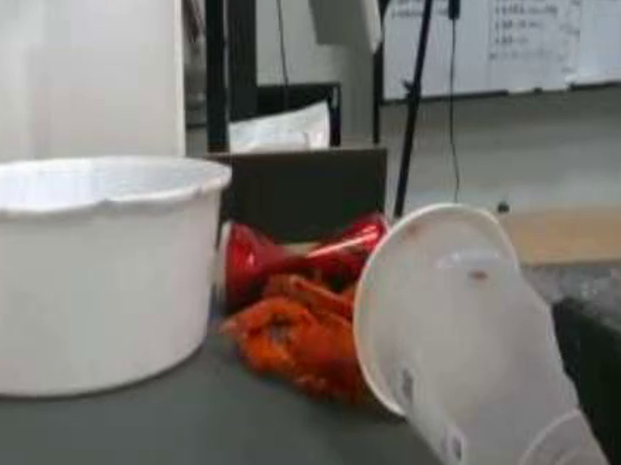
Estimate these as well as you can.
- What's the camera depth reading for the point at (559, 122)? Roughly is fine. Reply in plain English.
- Roughly 3.07 m from the viewpoint.
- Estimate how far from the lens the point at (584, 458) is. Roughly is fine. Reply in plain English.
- I'd say 0.24 m.
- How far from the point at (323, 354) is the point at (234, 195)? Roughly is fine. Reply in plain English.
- 0.37 m or so.
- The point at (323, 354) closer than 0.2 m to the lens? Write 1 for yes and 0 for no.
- 0
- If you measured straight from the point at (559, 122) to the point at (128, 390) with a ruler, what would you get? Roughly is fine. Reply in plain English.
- It's about 2.93 m.
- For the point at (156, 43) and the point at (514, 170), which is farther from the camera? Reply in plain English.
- The point at (514, 170) sits farther back.
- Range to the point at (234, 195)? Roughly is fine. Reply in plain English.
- It's 0.74 m away.
